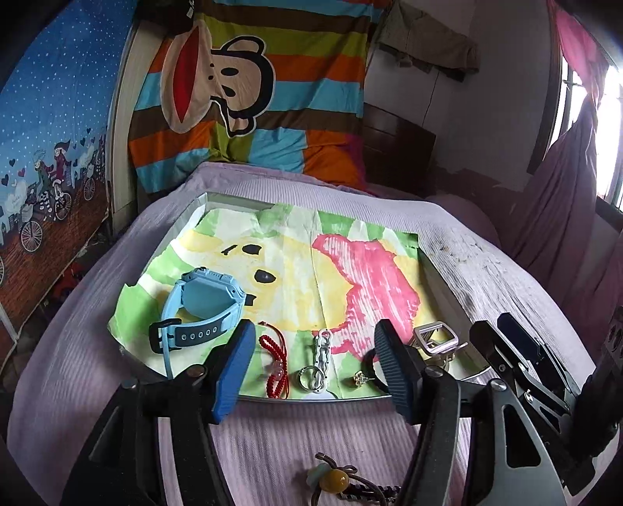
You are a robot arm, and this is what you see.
the spot at (507, 310) depth from viewpoint (cm) = 31
depth at the spot at (263, 278) (cm) = 24
the spot at (229, 199) depth value (cm) = 30
closer to camera (the spot at (308, 466) vs the spot at (415, 181)) = spot at (308, 466)
